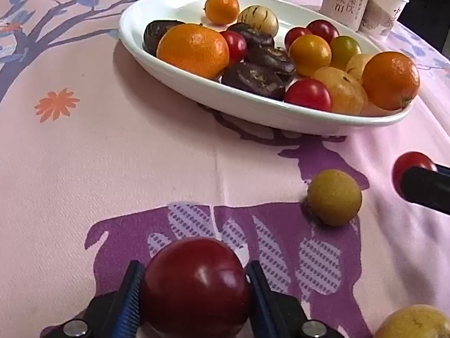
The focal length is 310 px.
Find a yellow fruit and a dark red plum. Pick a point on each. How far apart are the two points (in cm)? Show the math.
Yellow fruit: pixel (416, 335), depth ~ 8.7 cm
Dark red plum: pixel (197, 294), depth ~ 9.5 cm
Gap in the image plane ~ 8.6 cm
Depth gap = 9.5 - 8.7 = 0.8 cm
Straight-line distance = sqrt(gap in the image plane**2 + depth gap**2) = sqrt(8.6**2 + 0.8**2) = 8.6 cm
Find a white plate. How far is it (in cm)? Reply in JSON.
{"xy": [193, 81], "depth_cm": 16.1}
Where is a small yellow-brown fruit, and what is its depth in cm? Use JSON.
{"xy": [334, 197], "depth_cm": 14.3}
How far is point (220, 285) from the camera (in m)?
0.10
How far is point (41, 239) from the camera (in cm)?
13.3
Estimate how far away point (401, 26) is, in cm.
45.6
